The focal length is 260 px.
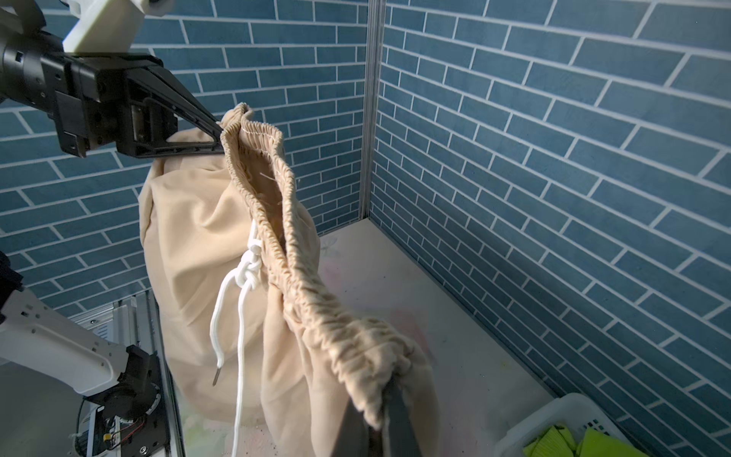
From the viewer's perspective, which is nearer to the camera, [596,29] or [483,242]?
[596,29]

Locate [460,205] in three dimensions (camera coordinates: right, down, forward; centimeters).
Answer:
(23.5, -7.9, 67.8)

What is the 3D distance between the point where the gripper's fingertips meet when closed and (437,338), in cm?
67.8

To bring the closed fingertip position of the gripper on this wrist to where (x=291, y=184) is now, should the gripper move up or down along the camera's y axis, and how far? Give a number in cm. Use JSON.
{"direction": "up", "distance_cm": 8.0}

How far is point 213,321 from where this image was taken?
22.5 centimetres

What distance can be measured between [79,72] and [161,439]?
606 millimetres

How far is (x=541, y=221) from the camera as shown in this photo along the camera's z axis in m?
0.53

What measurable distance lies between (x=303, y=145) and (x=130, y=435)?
2.369 ft

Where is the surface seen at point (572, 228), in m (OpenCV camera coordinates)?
(0.378, -0.016, 0.485)

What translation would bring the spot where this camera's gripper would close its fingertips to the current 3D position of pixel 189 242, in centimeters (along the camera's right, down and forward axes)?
(-15.6, -4.7, 12.6)

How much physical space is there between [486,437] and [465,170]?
1.851ft

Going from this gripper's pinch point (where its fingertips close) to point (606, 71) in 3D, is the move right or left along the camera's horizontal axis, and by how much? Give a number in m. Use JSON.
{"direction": "right", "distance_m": 0.349}

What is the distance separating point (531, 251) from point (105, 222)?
0.95m

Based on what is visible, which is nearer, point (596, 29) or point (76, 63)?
point (76, 63)

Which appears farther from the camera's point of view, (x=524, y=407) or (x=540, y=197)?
(x=524, y=407)

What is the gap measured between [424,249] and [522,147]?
429mm

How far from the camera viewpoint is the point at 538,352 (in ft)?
2.11

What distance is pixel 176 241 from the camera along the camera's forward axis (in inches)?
8.63

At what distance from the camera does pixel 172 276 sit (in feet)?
0.71

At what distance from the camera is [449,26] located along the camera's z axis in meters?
0.54

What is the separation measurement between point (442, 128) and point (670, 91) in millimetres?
380

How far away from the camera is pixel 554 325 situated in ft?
1.92

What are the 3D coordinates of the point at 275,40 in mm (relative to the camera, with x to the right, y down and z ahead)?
(-222, -425, 592)

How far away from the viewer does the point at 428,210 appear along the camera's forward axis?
30.96 inches

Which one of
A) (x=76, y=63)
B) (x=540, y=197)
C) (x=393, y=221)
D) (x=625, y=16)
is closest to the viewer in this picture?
(x=76, y=63)

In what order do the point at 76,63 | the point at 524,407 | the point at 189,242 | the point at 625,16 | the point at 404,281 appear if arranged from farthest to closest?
the point at 404,281 → the point at 524,407 → the point at 625,16 → the point at 189,242 → the point at 76,63

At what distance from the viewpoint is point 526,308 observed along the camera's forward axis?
629 mm
